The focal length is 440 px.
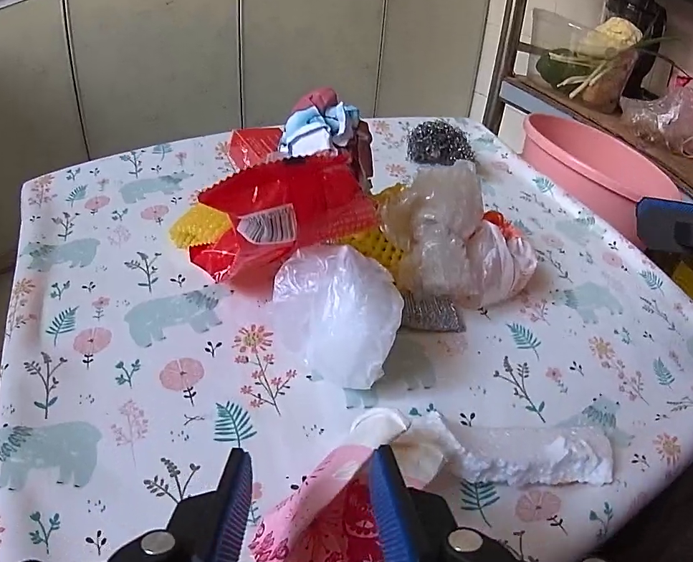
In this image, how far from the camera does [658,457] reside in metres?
0.173

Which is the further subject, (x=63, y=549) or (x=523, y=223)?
(x=523, y=223)

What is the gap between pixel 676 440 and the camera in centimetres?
18.0

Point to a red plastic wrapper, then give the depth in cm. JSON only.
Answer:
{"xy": [287, 207], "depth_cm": 18.4}

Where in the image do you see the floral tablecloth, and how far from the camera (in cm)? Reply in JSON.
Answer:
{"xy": [115, 364], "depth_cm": 20.8}

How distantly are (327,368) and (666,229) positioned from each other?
0.561 feet

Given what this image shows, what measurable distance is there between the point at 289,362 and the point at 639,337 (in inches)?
9.76

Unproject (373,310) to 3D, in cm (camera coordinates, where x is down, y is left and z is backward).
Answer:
(1.2, -1.1, -18.5)

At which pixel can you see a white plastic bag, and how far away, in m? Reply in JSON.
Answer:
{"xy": [337, 314], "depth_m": 0.186}

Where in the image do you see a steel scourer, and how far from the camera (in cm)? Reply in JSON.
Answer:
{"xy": [439, 142], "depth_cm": 41.1}

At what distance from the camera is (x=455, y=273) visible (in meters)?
0.242

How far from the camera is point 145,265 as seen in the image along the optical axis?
274 millimetres

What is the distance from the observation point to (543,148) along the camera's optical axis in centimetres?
45.0

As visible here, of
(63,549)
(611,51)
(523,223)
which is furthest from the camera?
(611,51)

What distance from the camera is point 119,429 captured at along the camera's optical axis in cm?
17.8

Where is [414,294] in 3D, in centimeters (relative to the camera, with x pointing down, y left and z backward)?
(0.7, -4.0, -25.7)

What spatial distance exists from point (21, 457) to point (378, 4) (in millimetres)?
1238

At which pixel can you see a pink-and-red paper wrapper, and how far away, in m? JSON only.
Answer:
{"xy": [316, 529], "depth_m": 0.127}

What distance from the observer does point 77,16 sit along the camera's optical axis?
2.308ft

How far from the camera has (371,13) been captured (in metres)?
1.041

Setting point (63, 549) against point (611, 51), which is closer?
point (63, 549)

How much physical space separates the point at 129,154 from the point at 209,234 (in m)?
0.191
